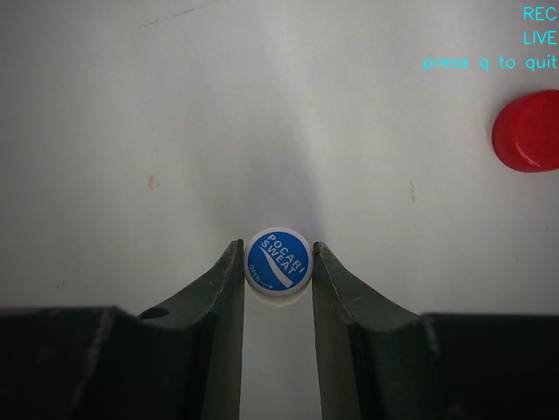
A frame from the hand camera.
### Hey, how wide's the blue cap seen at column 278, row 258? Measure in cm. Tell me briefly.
Width-wise, the blue cap seen at column 278, row 258 comes in at 2.5 cm.

